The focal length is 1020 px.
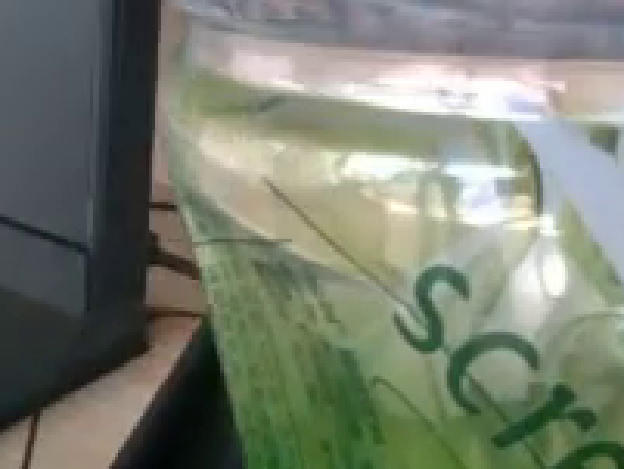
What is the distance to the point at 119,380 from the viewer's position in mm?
380

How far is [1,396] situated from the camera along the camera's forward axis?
0.365 m

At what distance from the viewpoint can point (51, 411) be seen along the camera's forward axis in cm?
36.5

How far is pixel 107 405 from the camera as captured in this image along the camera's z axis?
36.7cm

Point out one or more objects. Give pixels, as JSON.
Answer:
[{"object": "bottle", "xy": [594, 336]}]
